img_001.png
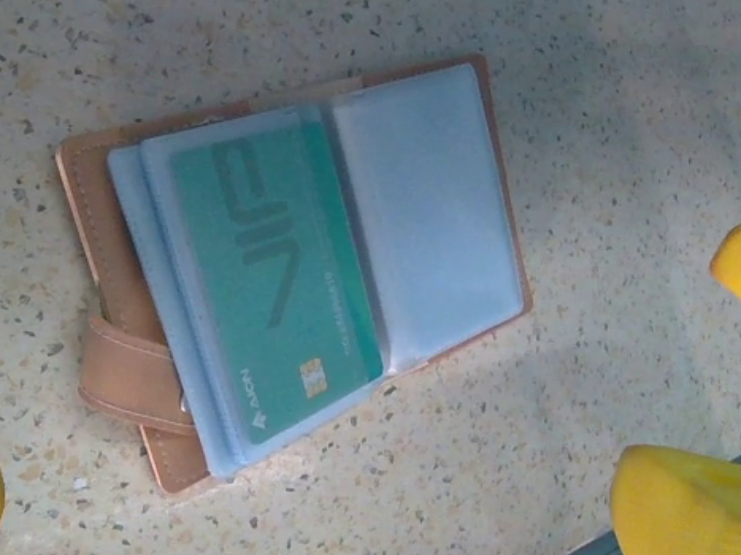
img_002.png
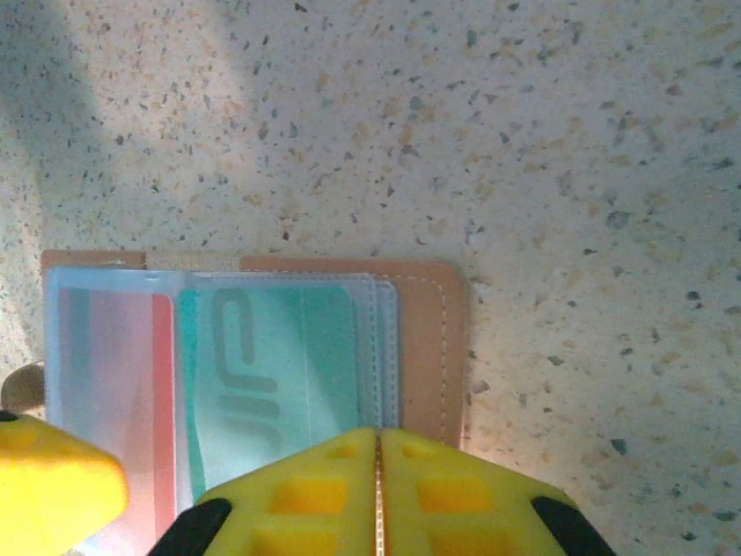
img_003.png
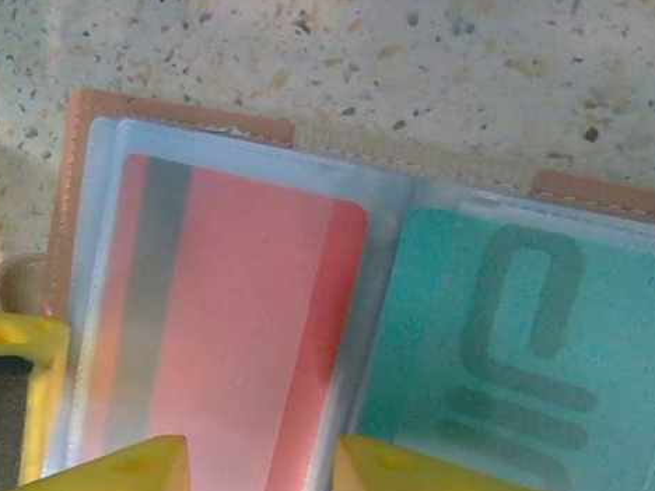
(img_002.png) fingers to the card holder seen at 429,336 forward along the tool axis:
0.4 inches
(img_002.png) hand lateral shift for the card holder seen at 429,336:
Right by 0.4 inches
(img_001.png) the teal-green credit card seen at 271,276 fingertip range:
3.7 inches
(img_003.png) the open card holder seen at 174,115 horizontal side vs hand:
Left
